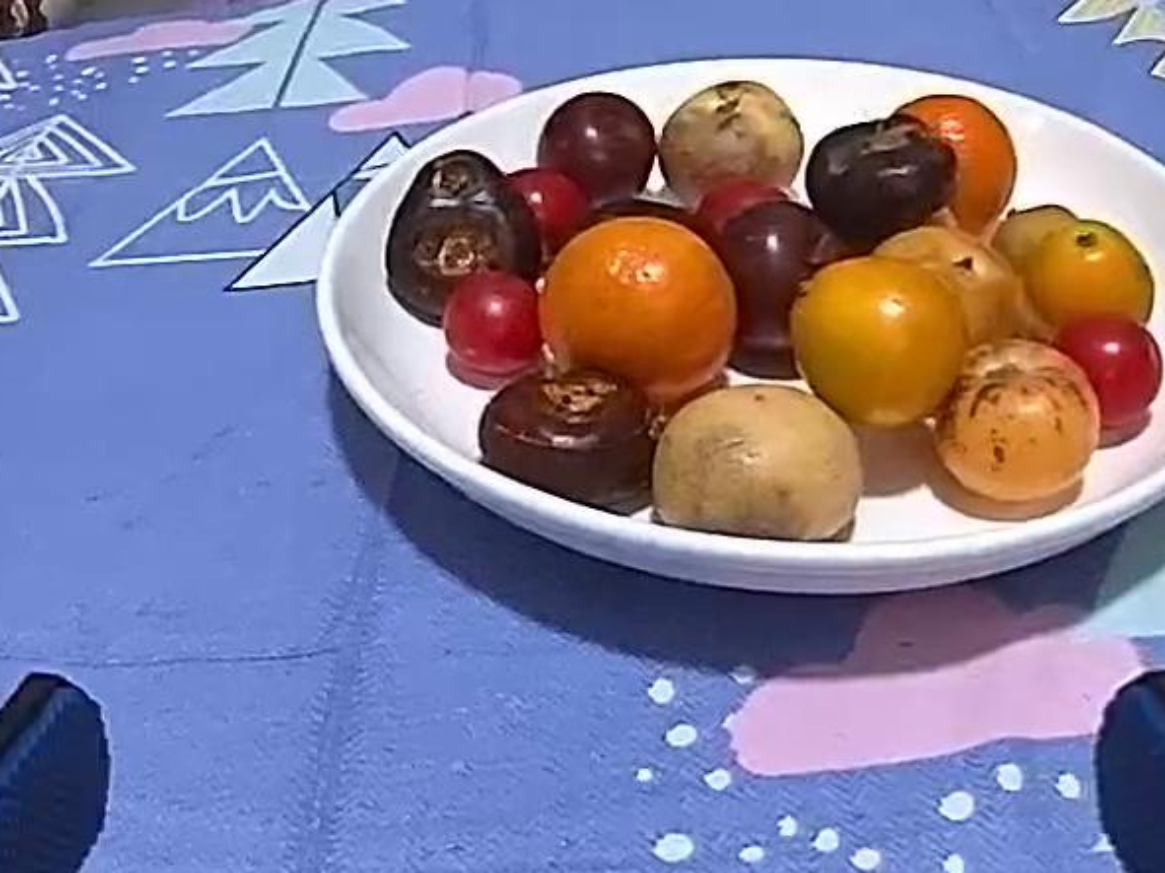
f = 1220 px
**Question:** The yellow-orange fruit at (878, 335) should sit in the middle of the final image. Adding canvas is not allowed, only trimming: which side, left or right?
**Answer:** Left.

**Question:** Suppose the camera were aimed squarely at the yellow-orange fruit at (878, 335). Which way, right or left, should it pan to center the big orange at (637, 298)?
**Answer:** Left.

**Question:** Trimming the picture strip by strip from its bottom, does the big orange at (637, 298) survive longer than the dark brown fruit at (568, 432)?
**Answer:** Yes.

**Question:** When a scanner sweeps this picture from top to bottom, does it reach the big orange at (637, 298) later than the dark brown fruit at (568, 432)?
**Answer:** No.

